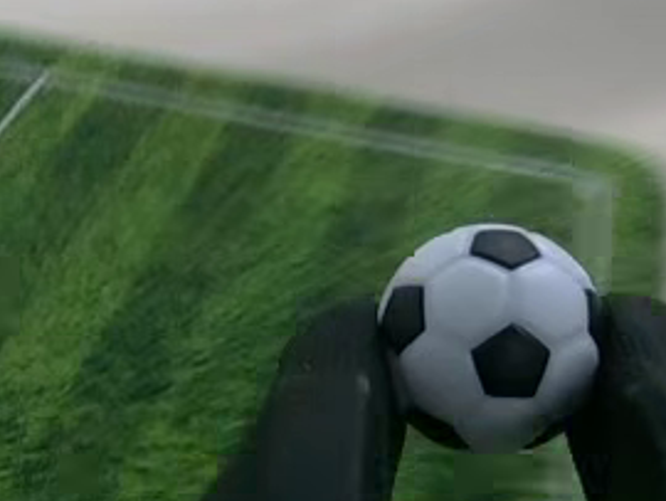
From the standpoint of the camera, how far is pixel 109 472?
126 millimetres

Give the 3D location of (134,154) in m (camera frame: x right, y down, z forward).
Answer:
(-0.035, -0.017, 0.177)

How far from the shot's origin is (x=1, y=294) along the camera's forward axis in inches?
5.92

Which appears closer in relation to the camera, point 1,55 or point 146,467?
point 146,467

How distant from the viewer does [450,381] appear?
3.44 inches

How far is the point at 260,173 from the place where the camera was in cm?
17.2

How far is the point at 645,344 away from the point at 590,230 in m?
0.077

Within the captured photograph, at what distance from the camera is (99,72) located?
19.6 cm

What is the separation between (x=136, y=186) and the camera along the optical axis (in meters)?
0.169

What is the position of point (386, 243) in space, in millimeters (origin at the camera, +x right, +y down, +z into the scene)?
(9, -1, 157)

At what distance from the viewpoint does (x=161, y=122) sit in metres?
0.184

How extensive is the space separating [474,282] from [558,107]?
107mm

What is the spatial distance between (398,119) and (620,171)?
42 millimetres

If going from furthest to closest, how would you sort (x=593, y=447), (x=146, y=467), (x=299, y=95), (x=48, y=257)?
(x=299, y=95) > (x=48, y=257) > (x=146, y=467) > (x=593, y=447)

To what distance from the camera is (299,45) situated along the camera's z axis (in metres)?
0.205

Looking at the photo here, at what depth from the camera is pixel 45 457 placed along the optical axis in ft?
0.419

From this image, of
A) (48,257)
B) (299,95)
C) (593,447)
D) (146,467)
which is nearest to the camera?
(593,447)

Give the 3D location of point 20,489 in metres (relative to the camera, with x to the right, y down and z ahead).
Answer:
(-0.039, 0.030, 0.124)

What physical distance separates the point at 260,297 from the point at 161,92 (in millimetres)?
60

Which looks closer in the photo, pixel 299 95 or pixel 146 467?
pixel 146 467

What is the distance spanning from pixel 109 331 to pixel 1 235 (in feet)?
0.099
